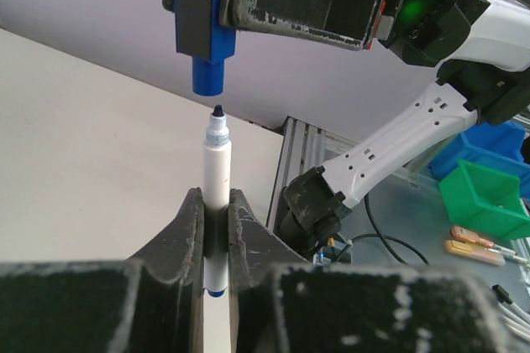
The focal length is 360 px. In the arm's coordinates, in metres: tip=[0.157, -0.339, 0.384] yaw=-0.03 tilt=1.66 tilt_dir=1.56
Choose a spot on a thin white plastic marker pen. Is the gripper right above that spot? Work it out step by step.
Thin white plastic marker pen: pixel (218, 145)
Where the gripper would land: (218, 196)
Error right in the image ~ -0.010 m
Error up in the image ~ -0.011 m (as if seen from straight overhead; perspective puts the point's pixel above the landing spot)
Image right, in the arm's axes = (cos(yaw), sin(yaw)) = (cos(-0.03), sin(-0.03)) = (1.000, -0.030)
Image up, in the arm's axes = (-sin(yaw), cos(yaw)) = (0.030, 1.000)
Move = error right * image right + error up * image up = -0.010 * (1.000, -0.030) + (-0.011) * (0.030, 1.000) = (-0.010, -0.011) m
Goal = tip + move = (0.157, -0.339) + (-0.010, -0.011) = (0.147, -0.350) m
Distance to move = sqrt((-0.010)**2 + (-0.011)**2) = 0.015 m
Lined up (within 0.02 m)? 0.015 < 0.02, so yes
